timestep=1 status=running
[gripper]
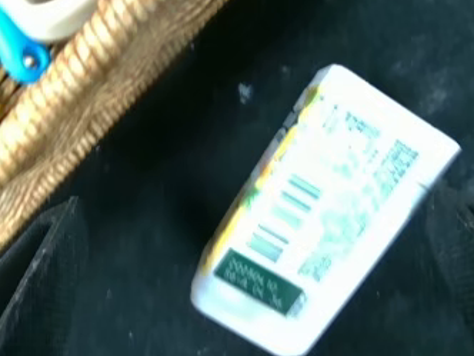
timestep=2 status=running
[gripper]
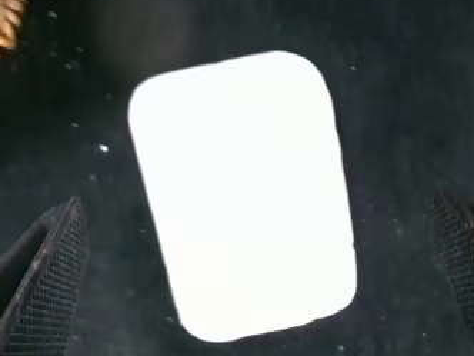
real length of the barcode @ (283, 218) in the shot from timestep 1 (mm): 24
